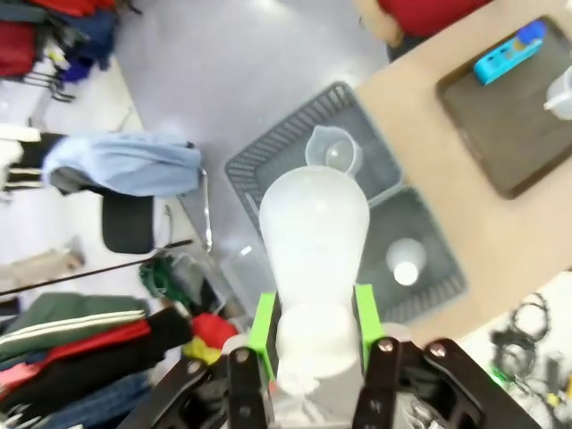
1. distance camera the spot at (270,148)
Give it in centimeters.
The depth is 69.4 centimeters.
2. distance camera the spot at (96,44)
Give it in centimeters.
Maybe 204.5 centimeters.
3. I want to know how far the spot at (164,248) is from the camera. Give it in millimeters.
The depth is 1892 millimeters.
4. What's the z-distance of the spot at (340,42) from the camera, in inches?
Roughly 60.5 inches from the viewpoint.
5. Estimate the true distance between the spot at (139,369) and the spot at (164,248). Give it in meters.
0.846 meters
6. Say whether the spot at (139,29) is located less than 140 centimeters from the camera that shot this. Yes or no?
No
